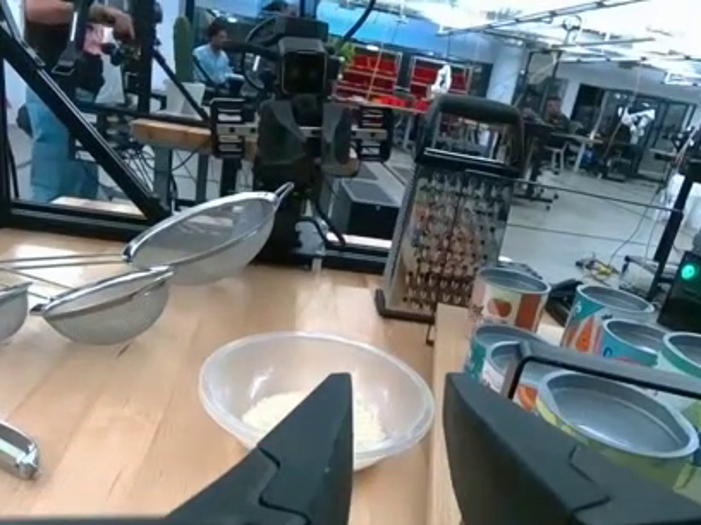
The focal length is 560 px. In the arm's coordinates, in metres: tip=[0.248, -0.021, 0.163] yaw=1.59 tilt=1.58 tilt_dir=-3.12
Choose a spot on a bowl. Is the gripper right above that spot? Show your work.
Bowl: at (277, 362)
Spot straight below the gripper: below the picture
Error right in the picture ~ -0.050 m
Error up in the picture ~ 0.293 m
Picture right, in the arm's axes = (cos(yaw), sin(yaw)) = (cos(1.59), sin(1.59)) = (-0.019, 1.000)
Picture up, in the arm's axes = (-sin(yaw), cos(yaw)) = (-1.000, -0.019)
Move = error right * picture right + error up * picture up = -0.050 * (-0.019, 1.000) + 0.293 * (-1.000, -0.019) = (-0.292, -0.056) m
Target = tip + move = (0.248, -0.021) + (-0.292, -0.056) = (-0.044, -0.077) m
Distance to move = sqrt((-0.292)**2 + (-0.056)**2) = 0.297 m
Lined up (within 0.02 m)? 0.297 >= 0.02, so no
